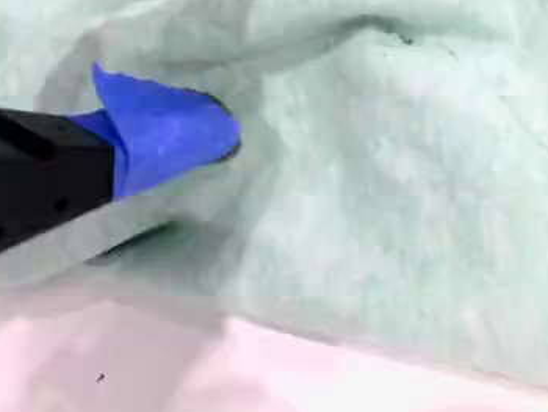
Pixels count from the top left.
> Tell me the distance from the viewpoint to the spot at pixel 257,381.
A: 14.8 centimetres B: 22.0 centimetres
A
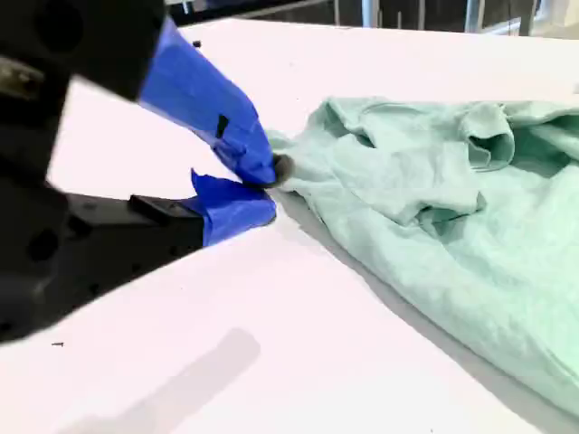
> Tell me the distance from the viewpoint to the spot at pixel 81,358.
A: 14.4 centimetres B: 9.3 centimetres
A
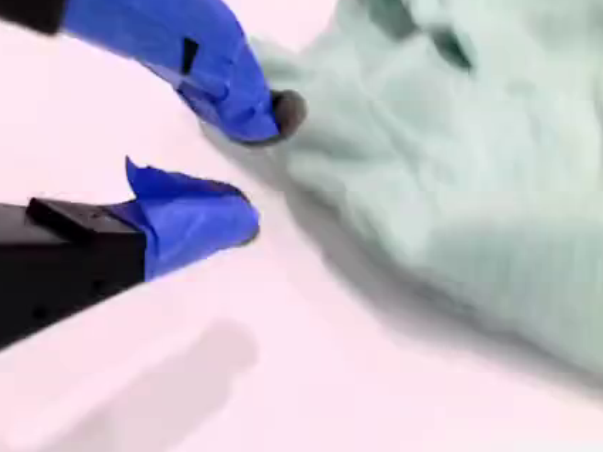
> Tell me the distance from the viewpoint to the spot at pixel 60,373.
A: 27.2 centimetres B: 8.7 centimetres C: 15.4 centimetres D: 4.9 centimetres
C
